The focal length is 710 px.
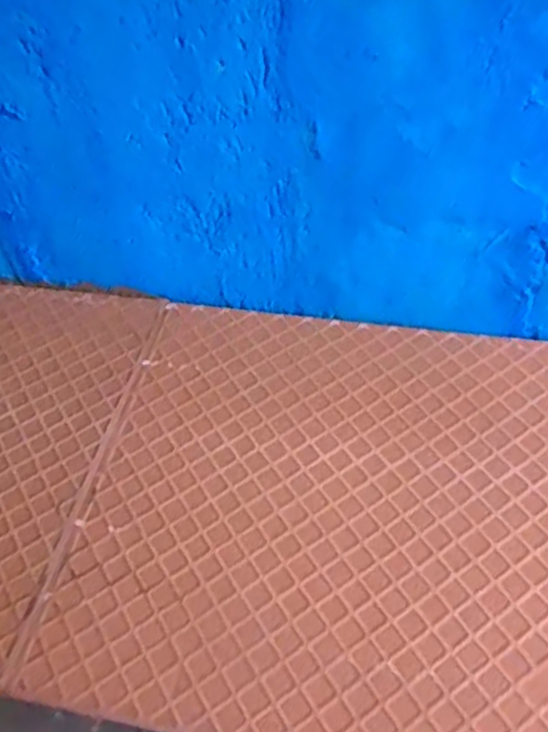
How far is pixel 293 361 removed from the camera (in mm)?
863

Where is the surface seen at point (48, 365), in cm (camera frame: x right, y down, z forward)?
(-28.5, -0.1, 88.9)

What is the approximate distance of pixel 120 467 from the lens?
2.573 feet

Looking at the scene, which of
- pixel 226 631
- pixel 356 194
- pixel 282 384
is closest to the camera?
pixel 226 631

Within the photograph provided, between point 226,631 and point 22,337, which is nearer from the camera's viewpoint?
point 226,631

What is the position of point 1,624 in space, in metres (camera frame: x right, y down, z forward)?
(-0.263, 0.249, 0.684)

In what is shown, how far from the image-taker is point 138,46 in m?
0.676

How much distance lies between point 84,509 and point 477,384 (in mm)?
460

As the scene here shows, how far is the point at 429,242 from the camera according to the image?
30.65 inches

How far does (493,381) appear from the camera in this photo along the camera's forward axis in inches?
32.25

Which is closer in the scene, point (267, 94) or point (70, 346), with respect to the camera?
point (267, 94)

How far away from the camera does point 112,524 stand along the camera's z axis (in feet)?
2.434

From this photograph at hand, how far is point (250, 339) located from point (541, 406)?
353mm

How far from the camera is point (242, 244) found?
845 millimetres

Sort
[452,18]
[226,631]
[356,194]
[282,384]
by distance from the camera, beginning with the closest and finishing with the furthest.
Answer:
[452,18] → [226,631] → [356,194] → [282,384]

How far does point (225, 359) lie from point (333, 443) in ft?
0.591

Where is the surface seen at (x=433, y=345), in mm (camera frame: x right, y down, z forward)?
(194, -26, 863)

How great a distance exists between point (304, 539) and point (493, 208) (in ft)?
1.279

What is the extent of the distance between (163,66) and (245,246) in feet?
0.761

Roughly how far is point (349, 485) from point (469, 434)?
0.147 metres

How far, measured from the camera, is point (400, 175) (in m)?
0.728

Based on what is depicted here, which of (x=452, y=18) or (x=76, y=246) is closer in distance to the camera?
(x=452, y=18)

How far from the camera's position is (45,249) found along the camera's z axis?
934mm
